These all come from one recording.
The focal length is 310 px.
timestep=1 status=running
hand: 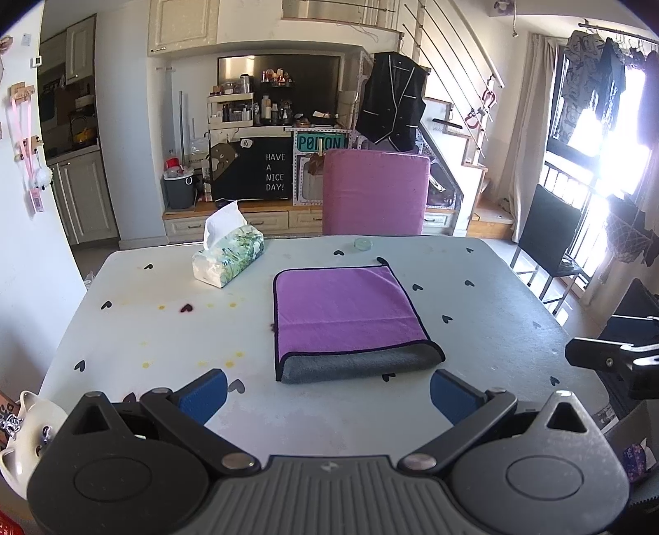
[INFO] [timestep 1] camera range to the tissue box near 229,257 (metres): 0.64
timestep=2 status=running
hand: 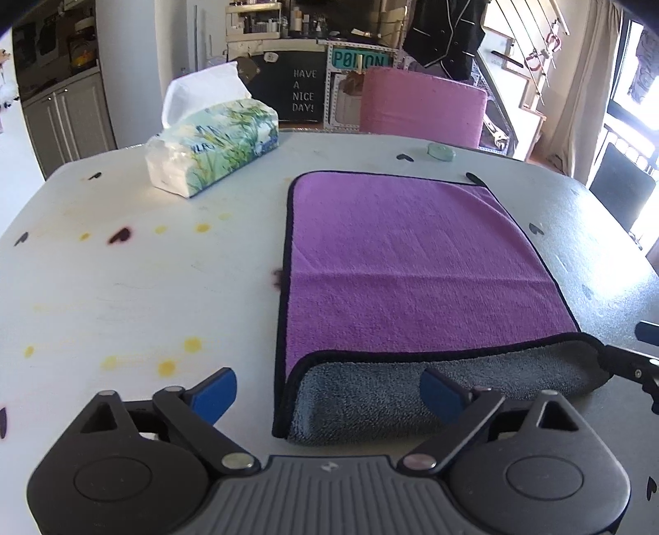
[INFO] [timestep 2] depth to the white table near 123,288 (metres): 0.23
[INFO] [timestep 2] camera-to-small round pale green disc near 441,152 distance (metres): 0.45
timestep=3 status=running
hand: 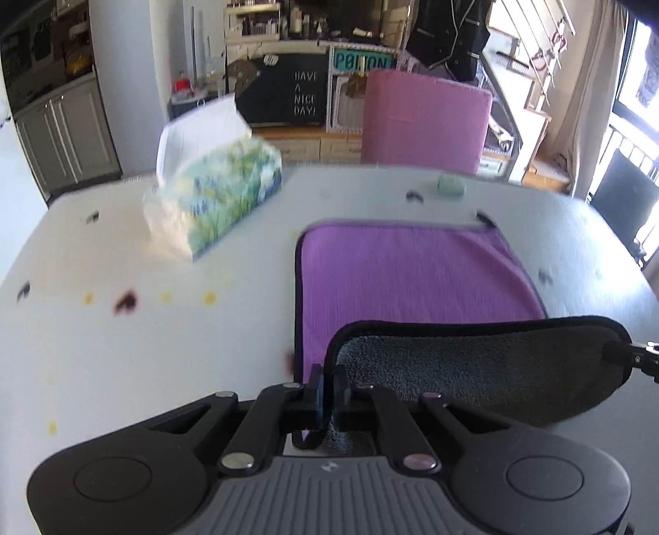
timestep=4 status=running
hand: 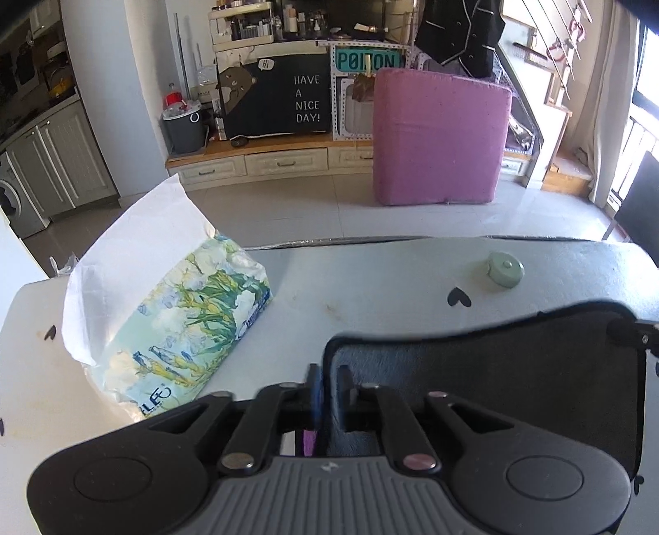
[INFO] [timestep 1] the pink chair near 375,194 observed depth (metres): 1.98
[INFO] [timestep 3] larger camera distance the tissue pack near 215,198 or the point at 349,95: point at 349,95
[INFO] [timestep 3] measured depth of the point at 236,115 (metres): 0.34
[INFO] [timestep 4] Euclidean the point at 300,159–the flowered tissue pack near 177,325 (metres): 1.66
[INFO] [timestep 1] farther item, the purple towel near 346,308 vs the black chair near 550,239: black chair
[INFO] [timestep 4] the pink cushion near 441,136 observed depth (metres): 1.30
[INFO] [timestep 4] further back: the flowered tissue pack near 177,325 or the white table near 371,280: white table
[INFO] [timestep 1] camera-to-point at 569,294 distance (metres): 2.09
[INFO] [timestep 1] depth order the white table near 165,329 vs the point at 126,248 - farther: point at 126,248
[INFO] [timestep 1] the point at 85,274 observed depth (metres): 1.82
